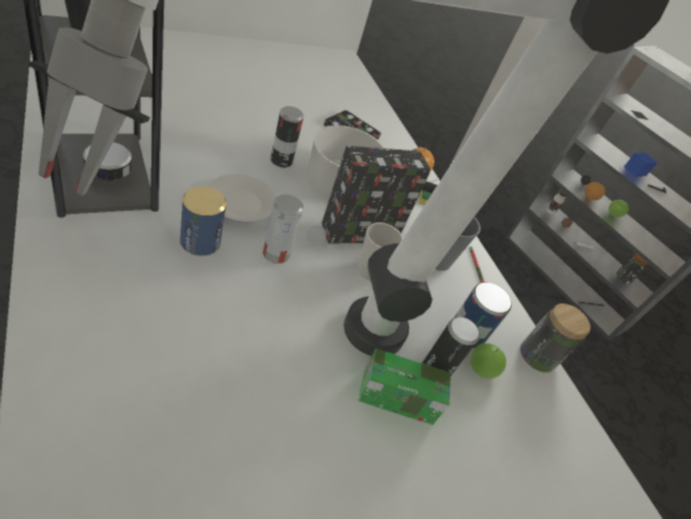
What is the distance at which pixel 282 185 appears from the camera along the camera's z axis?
116.7 centimetres

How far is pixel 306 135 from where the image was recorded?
132.8 centimetres

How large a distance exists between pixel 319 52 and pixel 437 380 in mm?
1221

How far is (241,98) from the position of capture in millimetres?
1365

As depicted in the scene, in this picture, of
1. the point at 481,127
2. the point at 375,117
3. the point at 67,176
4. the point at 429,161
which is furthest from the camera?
the point at 375,117

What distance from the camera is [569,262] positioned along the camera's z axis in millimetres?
2491

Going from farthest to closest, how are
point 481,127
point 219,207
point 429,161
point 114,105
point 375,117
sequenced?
point 375,117 → point 429,161 → point 219,207 → point 481,127 → point 114,105

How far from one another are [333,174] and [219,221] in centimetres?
30.7

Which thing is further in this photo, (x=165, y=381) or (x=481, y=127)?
(x=165, y=381)

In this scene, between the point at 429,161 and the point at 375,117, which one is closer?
the point at 429,161

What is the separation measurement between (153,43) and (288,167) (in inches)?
18.59

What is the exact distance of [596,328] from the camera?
2217mm

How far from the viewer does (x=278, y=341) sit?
88.1cm

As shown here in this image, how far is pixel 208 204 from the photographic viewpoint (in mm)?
901

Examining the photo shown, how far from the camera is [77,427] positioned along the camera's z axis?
701 millimetres

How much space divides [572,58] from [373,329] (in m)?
0.510

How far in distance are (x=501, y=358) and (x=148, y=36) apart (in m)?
1.260

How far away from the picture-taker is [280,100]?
1413mm

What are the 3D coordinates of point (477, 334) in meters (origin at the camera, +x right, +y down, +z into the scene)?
(0.208, 0.118, 0.827)

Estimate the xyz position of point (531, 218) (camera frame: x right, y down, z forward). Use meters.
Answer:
(0.868, -0.189, 2.451)

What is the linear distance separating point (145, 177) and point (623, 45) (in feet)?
2.801

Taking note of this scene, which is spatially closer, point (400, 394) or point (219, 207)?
point (400, 394)

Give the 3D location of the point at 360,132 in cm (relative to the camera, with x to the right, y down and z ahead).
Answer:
(3.4, -29.7, 123.2)
